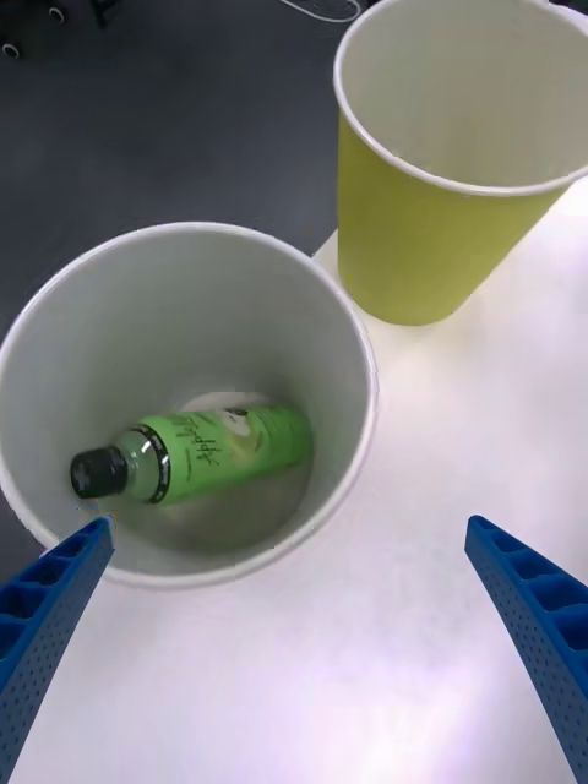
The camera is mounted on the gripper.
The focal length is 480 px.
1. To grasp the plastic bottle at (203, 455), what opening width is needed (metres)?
0.067 metres
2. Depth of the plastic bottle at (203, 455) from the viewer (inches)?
14.6 inches
